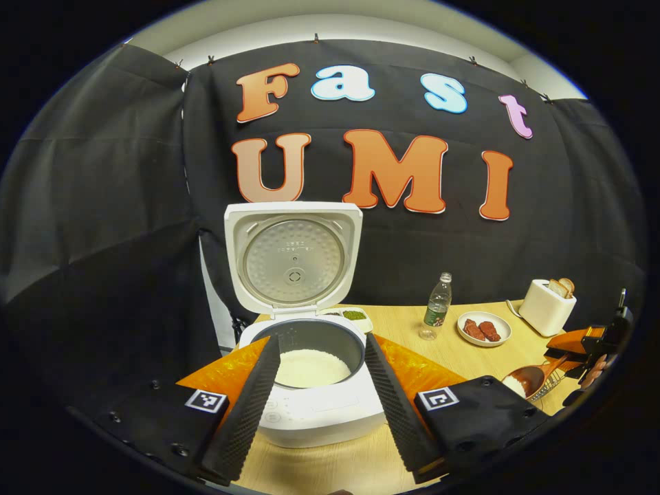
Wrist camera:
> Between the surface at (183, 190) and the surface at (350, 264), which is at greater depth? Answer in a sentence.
That would be the surface at (183, 190).
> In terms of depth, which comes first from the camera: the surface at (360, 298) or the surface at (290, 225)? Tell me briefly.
Closer: the surface at (290, 225)
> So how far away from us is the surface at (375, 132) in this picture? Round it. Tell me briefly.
About 25 inches from the camera.
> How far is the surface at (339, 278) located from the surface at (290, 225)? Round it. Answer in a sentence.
It comes to 6 inches.
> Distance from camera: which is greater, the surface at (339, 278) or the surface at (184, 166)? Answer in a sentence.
It's the surface at (184, 166).
